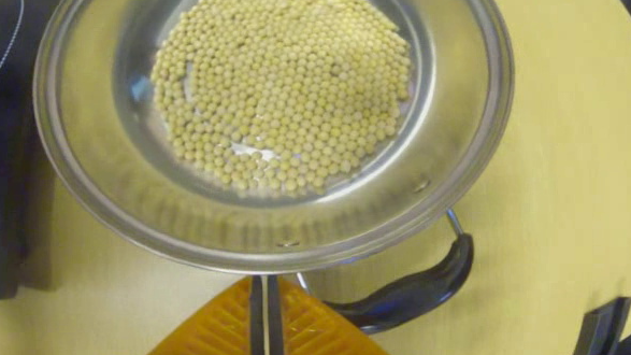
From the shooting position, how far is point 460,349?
7.59 inches

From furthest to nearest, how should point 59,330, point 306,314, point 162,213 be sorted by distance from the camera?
point 59,330, point 162,213, point 306,314

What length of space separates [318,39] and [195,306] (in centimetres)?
21.8

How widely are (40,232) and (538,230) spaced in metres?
0.363

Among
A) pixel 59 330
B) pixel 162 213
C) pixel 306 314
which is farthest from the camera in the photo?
pixel 59 330

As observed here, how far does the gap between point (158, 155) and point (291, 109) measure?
0.090 m

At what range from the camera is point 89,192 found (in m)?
0.137

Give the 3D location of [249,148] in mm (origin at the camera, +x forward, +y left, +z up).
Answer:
(206, 40, 19)

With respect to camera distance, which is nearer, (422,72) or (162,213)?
(162,213)

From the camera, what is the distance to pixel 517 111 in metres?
0.229

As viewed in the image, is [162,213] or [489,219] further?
[489,219]

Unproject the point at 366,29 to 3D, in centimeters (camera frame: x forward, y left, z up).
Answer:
(22.5, -3.9, 11.8)

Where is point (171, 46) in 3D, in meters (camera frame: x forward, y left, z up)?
(0.214, 0.102, 0.105)

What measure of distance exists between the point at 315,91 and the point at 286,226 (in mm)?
100

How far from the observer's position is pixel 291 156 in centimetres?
20.5

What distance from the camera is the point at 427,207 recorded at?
0.150 meters

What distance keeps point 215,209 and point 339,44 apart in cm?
14.9

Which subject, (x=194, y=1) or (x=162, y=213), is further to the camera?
(x=194, y=1)

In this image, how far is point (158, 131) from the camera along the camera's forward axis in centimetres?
20.1

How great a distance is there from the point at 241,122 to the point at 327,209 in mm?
82

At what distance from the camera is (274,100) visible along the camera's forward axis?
8.33 inches

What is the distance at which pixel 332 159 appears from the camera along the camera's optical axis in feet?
0.674

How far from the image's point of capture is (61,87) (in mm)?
151
